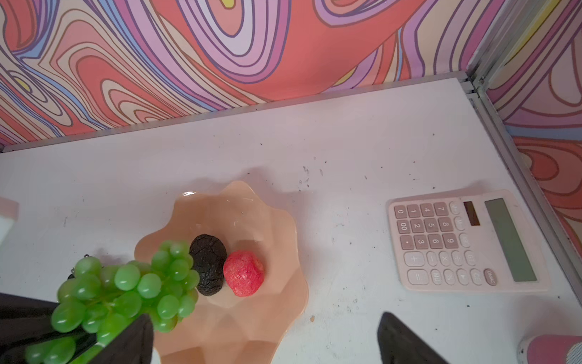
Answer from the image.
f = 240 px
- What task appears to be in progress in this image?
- The gripper appears to be moving a bunch of green grapes into or out of the bowl.
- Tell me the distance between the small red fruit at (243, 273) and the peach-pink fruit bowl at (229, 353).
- About 9.7 centimeters.
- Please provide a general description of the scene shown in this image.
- A white tabletop holds a peach-pink bowl with a wavy rim, containing a red item and a dark, bumpy item, and a pink calculator lies to the right. A bunch of green grapes is at the lower left, partly over the bowl, beside the dark gripper. Behind the table is a surface with a colourful swirling pattern in red, pink, purple and yellow.
